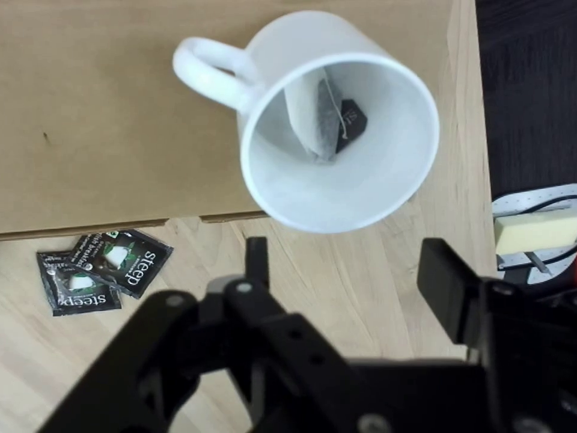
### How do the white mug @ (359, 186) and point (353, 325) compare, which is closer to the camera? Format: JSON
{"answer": "white mug @ (359, 186)"}

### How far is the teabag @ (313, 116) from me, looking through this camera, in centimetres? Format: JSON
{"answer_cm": 22.1}

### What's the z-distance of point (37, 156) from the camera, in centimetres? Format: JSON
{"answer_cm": 25.0}

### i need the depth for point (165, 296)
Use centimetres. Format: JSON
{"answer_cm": 11.3}

